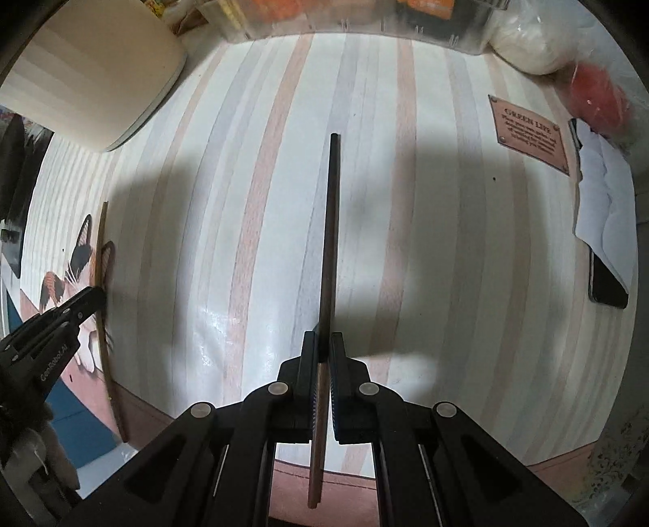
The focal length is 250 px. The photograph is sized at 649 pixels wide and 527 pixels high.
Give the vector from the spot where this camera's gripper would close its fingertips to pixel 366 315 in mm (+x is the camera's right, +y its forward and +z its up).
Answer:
(23, 6, 15)

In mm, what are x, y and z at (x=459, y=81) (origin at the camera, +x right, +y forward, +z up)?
(104, 124, 147)

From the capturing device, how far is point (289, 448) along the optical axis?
0.142 meters

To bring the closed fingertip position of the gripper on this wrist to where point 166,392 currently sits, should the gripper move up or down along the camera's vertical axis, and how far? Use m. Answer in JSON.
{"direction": "down", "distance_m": 0.058}

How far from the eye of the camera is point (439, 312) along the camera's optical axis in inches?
5.08

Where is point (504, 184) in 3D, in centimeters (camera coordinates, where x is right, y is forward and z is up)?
(11.8, 12.2, 5.9)

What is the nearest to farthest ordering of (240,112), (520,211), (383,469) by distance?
(383,469), (520,211), (240,112)

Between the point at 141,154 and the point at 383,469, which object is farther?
the point at 141,154

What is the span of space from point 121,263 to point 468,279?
260mm

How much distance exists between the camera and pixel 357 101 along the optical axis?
0.443 ft

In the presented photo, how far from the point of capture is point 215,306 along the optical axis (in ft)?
0.485

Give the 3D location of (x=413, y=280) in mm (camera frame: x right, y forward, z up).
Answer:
(50, 131, -3)

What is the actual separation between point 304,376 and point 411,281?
81mm

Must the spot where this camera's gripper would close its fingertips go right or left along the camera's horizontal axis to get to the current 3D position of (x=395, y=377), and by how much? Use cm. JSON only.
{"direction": "right", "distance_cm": 4.1}

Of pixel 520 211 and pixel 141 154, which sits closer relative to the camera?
pixel 520 211

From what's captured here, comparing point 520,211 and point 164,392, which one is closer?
point 520,211

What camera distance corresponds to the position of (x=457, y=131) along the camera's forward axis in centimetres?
12.6

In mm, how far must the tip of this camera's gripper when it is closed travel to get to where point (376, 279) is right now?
45

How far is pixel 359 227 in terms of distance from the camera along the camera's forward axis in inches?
5.34

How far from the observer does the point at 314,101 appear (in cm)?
13.9

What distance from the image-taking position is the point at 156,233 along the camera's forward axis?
0.511ft

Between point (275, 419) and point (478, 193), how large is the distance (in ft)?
0.512

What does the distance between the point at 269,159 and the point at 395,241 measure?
0.092 m

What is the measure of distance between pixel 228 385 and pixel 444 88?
0.260 metres

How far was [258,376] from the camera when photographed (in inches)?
5.67

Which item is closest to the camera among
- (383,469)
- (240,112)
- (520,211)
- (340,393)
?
(383,469)

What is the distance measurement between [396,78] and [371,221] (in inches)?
4.50
